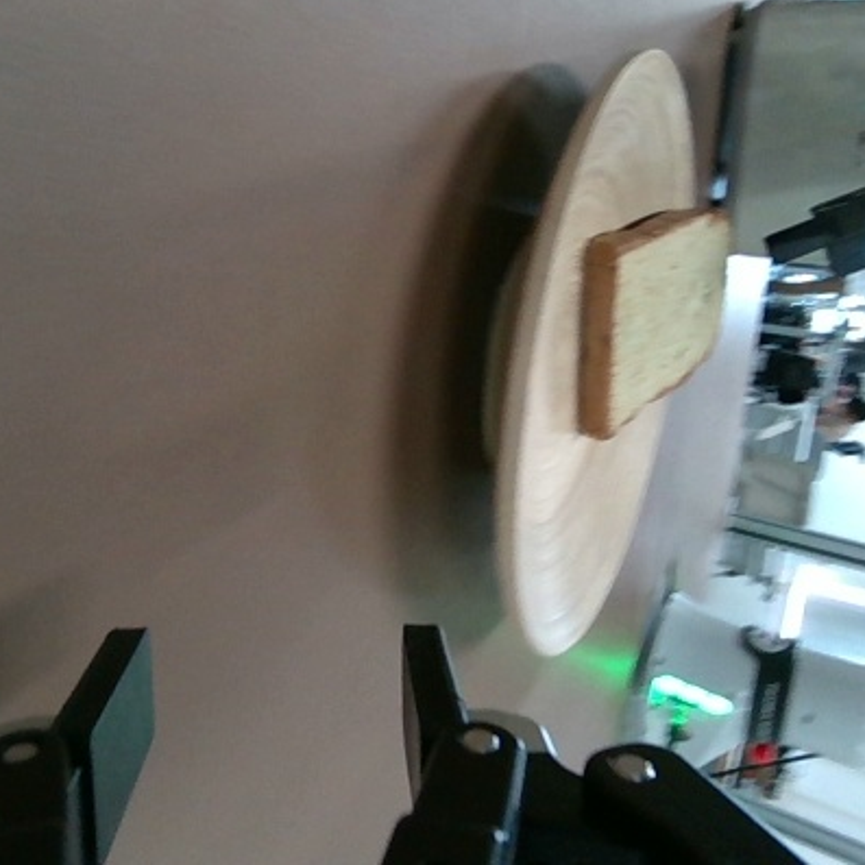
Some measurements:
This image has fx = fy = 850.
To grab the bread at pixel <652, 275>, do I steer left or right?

right

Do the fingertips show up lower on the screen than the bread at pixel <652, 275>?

yes

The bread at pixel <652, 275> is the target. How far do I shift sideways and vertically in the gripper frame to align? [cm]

right: 16.7, up: 7.7

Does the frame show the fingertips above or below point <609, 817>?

above

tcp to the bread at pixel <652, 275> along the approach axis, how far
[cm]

25.6

